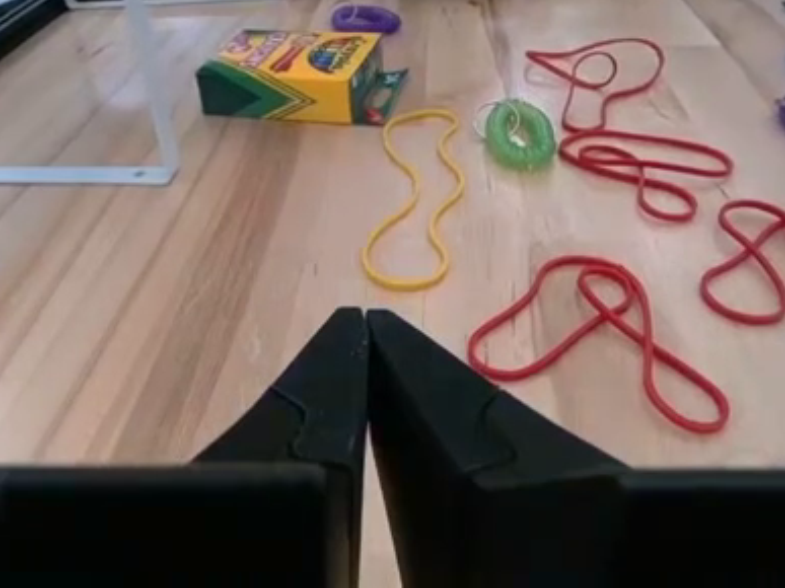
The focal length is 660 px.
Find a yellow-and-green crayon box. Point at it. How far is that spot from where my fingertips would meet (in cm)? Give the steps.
Where the fingertips would meet: at (368, 343), depth ~ 11.0 cm
Yellow-and-green crayon box: at (299, 78), depth ~ 37.2 cm
Ahead = object depth - fingertip depth = 37.2 - 11.0 = 26.2 cm
Right of the fingertips ~ -1.5 cm
Down from the fingertips ~ -10.4 cm
Total distance = sqrt(ahead**2 + right**2 + down**2) = sqrt(26.2**2 + (-1.5)**2 + (-10.4)**2) = 28.2 cm
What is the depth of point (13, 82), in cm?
48.7
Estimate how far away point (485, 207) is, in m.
0.298
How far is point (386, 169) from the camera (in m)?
0.335
